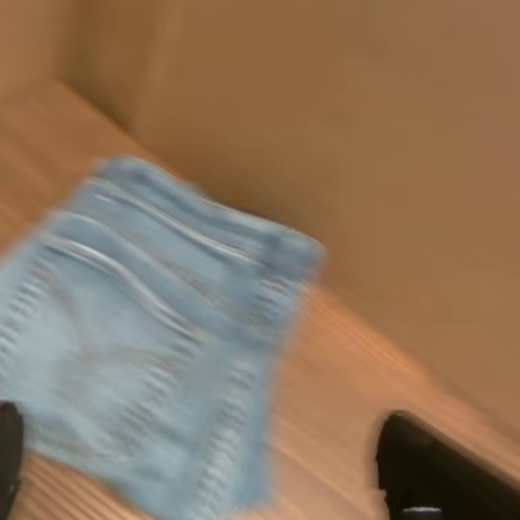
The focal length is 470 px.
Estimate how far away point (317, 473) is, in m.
0.379
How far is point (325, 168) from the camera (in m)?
0.397
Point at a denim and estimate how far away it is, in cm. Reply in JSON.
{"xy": [117, 330], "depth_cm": 34.1}
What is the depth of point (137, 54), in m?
0.437
